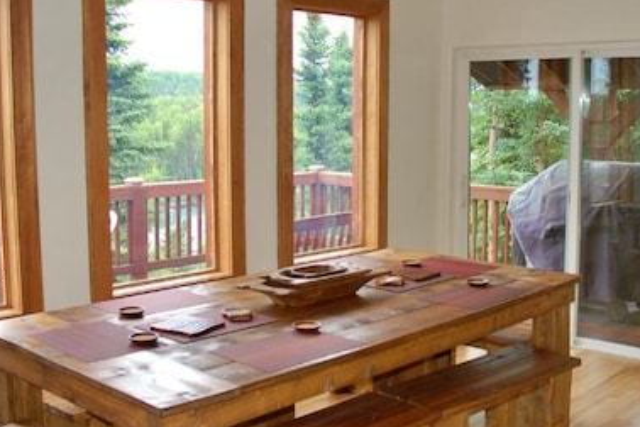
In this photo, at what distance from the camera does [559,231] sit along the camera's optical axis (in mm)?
4938

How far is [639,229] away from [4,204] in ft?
11.3

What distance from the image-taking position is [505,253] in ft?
17.4

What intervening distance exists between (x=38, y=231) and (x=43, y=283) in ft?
0.77

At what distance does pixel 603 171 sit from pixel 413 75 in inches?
54.0

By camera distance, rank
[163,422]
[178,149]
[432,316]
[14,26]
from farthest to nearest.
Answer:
[178,149] > [14,26] > [432,316] > [163,422]

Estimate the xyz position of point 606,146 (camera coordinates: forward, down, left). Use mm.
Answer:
(4668, -406, -1742)

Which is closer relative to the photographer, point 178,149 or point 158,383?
point 158,383

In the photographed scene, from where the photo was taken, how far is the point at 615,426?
3.65 metres

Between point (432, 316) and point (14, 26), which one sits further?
point (14, 26)

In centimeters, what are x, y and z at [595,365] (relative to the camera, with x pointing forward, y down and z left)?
(455, 89, -161)

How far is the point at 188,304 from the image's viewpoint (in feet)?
9.63

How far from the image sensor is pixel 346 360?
93.9 inches

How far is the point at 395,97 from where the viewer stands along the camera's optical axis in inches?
199

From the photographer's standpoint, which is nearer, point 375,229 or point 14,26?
point 14,26

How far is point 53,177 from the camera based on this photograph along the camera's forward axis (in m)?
3.57

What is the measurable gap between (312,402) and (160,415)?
2.14m

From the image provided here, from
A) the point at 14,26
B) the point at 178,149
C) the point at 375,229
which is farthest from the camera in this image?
the point at 375,229

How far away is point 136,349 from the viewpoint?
7.95ft

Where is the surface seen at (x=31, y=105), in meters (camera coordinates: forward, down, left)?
(3.46, -0.45, 1.21)

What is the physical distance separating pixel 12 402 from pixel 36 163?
46.7 inches

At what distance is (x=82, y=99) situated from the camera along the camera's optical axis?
11.9 feet

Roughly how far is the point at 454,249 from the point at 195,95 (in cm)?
221
